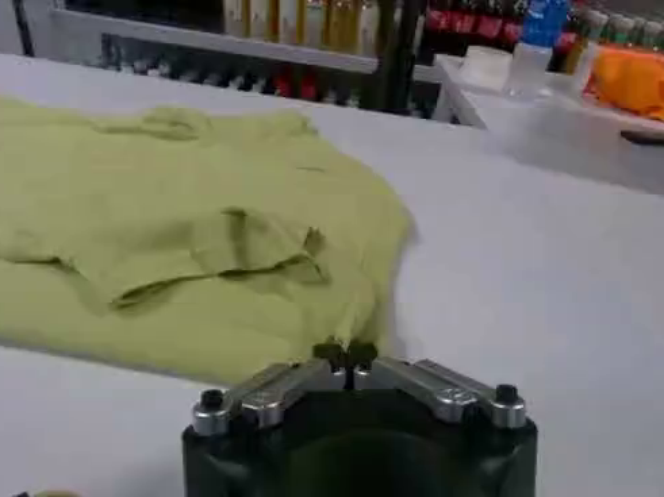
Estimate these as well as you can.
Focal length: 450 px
How far is the spot at (x=268, y=54) located from the spot at (x=160, y=66) (cm)?
37.3 cm
How far is the spot at (x=199, y=268) located from the spot at (x=538, y=289) (cm)?
22.9 cm
How far is the spot at (x=253, y=124) located from the spot at (x=638, y=162) (cm)?
51.2 cm
What's the distance to the spot at (x=199, y=268) from the camera position (cm)?
26.6 cm
Need the camera-distance difference: the spot at (x=253, y=124) minus the spot at (x=538, y=289). Give it in cm.
17.0 cm
What's the depth of the spot at (x=268, y=54) in this frame (cm)?
123.7 cm
Has the spot at (x=394, y=119) got more than 100 cm of space between it and the camera?
no
